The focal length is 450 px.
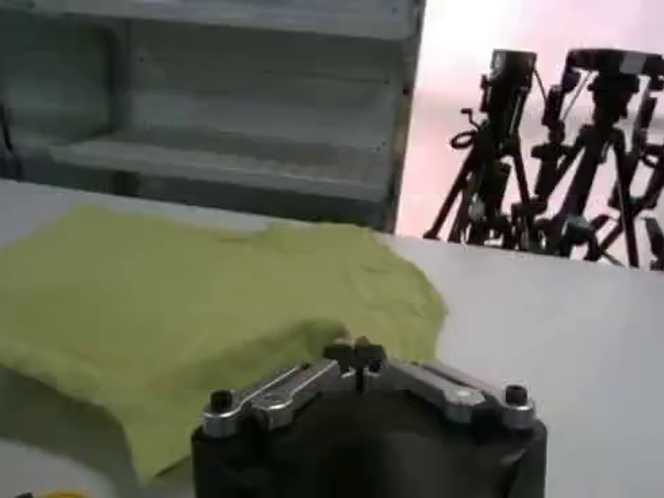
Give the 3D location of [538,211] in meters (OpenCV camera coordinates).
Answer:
(0.537, -0.096, 1.146)

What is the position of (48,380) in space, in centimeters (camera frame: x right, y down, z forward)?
(-20.6, 9.6, 32.7)

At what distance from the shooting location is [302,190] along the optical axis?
1.128 meters

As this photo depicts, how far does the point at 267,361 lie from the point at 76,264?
0.284 meters

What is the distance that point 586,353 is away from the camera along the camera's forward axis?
1.360 ft

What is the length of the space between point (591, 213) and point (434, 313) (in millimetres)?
1107

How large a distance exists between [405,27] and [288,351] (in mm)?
839

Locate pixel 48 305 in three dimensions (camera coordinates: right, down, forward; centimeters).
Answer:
(-26.7, 5.3, 42.5)

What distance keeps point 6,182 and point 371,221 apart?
973 millimetres

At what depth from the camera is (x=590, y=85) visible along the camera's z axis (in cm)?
110.7

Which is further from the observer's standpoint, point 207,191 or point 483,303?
point 207,191

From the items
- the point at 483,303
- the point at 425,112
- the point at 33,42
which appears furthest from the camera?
the point at 425,112

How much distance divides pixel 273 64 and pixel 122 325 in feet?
3.779

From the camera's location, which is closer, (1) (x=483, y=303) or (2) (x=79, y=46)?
(1) (x=483, y=303)

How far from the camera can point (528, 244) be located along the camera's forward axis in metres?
1.194

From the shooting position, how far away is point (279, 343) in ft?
1.208

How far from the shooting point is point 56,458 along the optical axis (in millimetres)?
276

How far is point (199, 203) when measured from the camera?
1.535 metres

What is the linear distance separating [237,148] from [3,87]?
1.859ft

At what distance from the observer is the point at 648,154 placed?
1221 mm

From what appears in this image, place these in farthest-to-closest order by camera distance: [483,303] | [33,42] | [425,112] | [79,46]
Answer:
[425,112] → [79,46] → [33,42] → [483,303]

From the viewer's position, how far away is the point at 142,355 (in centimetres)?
36.7

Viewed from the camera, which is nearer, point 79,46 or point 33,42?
point 33,42
